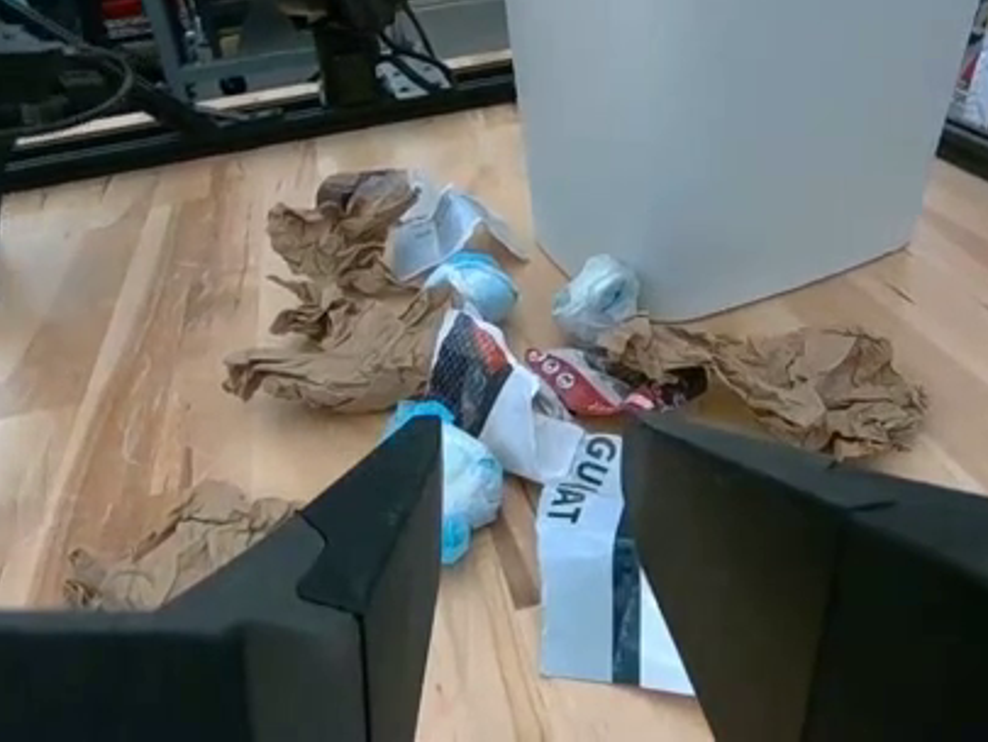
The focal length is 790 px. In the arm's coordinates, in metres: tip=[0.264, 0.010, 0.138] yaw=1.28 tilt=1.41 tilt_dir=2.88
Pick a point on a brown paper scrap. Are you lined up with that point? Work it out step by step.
Brown paper scrap: pixel (813, 377)
Where the gripper would land if lowered straight down: below the image
Offset right in the image ≈ 0.114 m
Offset up in the image ≈ 0.174 m
Image right, in the arm's axes = (cos(yaw), sin(yaw)) = (cos(1.28), sin(1.28)) = (0.287, 0.958)
Image up, in the arm's axes = (-sin(yaw), cos(yaw)) = (-0.958, 0.287)
Move = offset right × image right + offset up × image up = 0.114 × (0.287, 0.958) + 0.174 × (-0.958, 0.287) = (-0.134, 0.159) m
New position = tip + move = (0.264, 0.010) + (-0.134, 0.159) = (0.130, 0.169) m
Distance to move = √((-0.134)² + 0.159²) = 0.208 m
Lined up (within 0.02 m)? 0.208 ≥ 0.02, so no
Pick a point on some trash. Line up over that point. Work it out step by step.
Trash: pixel (218, 523)
Where the gripper would land if lowered straight down: below the image
Offset right in the image ≈ -0.128 m
Offset up in the image ≈ 0.143 m
Image right, in the arm's axes = (cos(yaw), sin(yaw)) = (cos(1.28), sin(1.28)) = (0.287, 0.958)
Image up, in the arm's axes = (-sin(yaw), cos(yaw)) = (-0.958, 0.287)
Move = offset right × image right + offset up × image up = -0.128 × (0.287, 0.958) + 0.143 × (-0.958, 0.287) = (-0.174, -0.082) m
New position = tip + move = (0.264, 0.010) + (-0.174, -0.082) = (0.090, -0.072) m
Distance to move = √((-0.174)² + (-0.082)²) = 0.192 m
Already lined up (within 0.02 m)? 0.192 ≥ 0.02, so no
